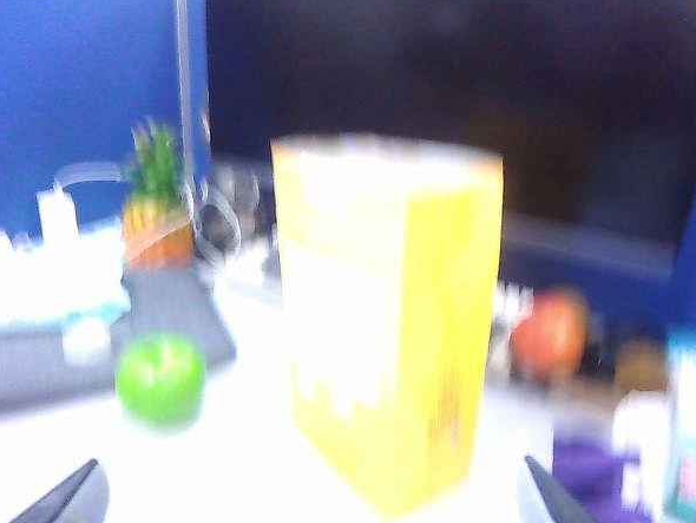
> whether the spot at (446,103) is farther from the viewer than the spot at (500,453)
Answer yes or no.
Yes
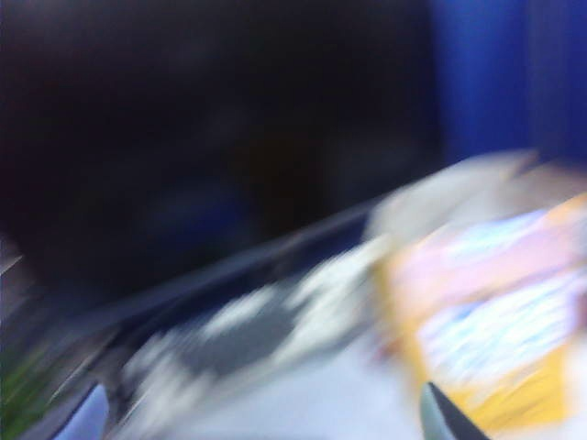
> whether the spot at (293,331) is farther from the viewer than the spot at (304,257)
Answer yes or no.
No
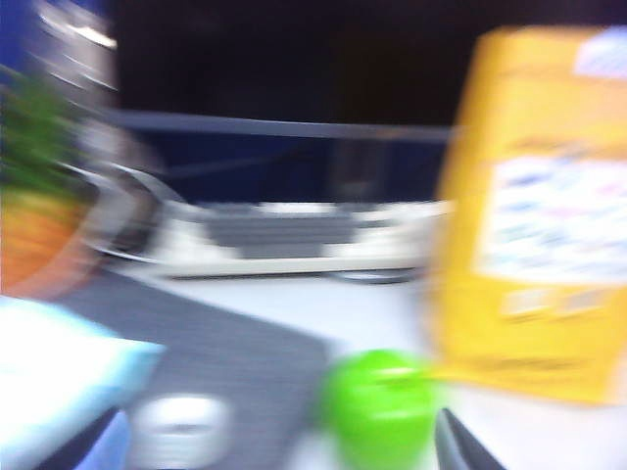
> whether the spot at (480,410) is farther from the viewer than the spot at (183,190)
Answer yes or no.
No
